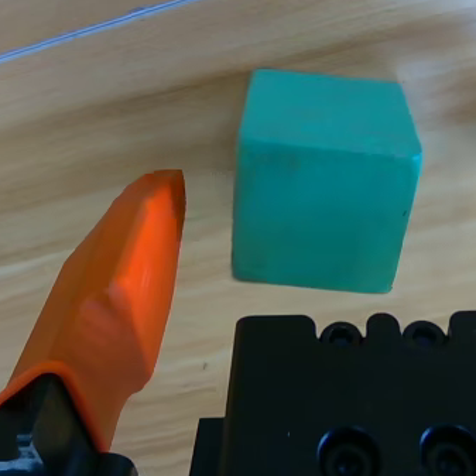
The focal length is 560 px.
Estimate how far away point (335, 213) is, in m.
0.126
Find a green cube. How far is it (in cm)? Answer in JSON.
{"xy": [329, 150], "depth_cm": 11.8}
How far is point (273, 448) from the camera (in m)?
0.063
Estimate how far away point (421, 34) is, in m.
0.147
